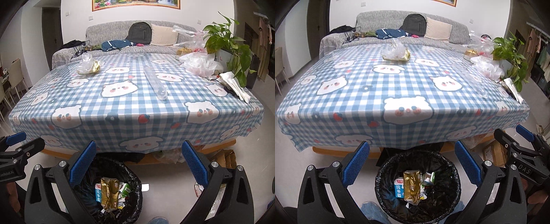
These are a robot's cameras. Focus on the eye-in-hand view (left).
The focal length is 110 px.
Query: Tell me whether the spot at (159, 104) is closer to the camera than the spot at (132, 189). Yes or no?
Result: Yes
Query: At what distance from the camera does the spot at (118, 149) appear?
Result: 30.8 centimetres
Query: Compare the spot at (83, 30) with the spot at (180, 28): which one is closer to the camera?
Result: The spot at (180, 28)
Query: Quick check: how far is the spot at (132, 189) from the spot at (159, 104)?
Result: 30.1 centimetres
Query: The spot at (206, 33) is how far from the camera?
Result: 35.5 centimetres
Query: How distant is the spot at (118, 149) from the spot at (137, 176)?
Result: 31.7 centimetres
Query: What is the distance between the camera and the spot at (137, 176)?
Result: 51.1 centimetres
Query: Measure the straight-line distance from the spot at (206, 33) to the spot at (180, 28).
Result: 14.9 centimetres
